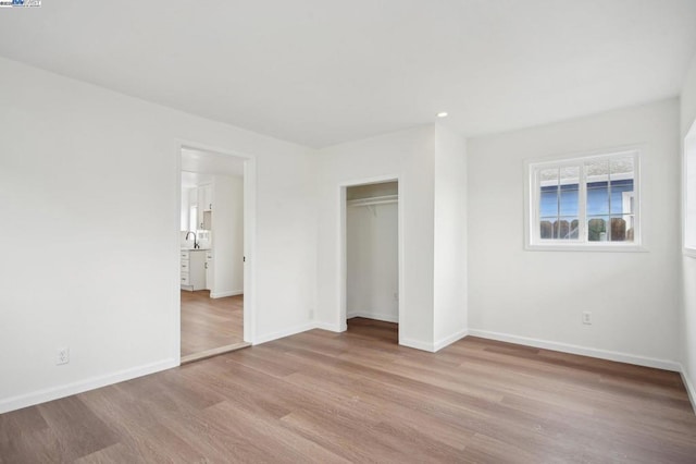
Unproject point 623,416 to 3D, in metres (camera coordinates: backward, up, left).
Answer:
(-2.56, -1.30, -1.95)

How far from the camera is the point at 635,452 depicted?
2141mm

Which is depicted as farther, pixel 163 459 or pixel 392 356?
pixel 392 356

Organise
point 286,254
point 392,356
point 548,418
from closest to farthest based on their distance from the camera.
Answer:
point 548,418, point 392,356, point 286,254

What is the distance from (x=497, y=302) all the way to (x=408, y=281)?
1182 millimetres

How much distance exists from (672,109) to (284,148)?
4114 mm

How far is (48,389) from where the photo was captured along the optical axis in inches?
108

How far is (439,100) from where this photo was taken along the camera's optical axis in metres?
3.41

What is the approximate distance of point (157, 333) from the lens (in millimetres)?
3402

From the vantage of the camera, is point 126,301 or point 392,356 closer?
point 126,301

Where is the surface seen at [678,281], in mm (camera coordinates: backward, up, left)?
(-3379, -461, -3074)

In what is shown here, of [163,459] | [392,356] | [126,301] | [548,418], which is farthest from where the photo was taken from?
[392,356]

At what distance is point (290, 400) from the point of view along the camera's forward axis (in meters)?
2.82

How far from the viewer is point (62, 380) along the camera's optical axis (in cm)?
283

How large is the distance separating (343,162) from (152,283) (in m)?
2.73

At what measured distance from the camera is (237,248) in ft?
26.2

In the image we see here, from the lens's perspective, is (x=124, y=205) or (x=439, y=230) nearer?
(x=124, y=205)

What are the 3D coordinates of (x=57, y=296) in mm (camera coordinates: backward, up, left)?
(-2824, -504, 2265)

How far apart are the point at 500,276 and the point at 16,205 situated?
471 centimetres

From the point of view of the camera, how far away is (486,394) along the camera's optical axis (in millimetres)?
2912

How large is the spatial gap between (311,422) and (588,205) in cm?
364

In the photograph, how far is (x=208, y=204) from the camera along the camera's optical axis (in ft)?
27.6

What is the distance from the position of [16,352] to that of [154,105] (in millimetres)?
2290
